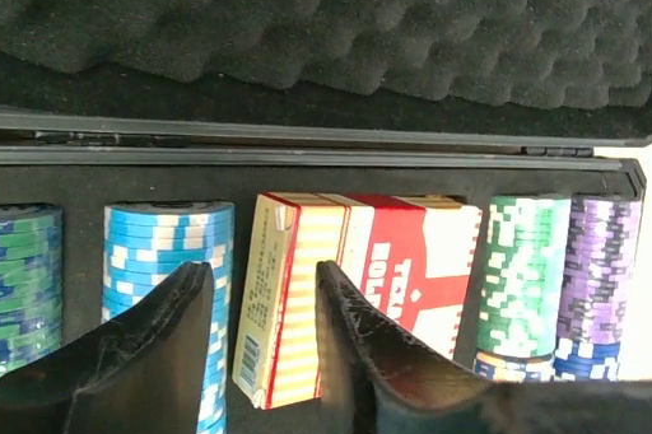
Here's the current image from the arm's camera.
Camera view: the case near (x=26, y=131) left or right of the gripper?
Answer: Left
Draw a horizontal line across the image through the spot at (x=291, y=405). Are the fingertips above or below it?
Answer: Above
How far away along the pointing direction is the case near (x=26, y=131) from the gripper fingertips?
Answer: 2.6 centimetres
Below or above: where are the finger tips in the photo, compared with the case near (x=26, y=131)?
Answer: Below
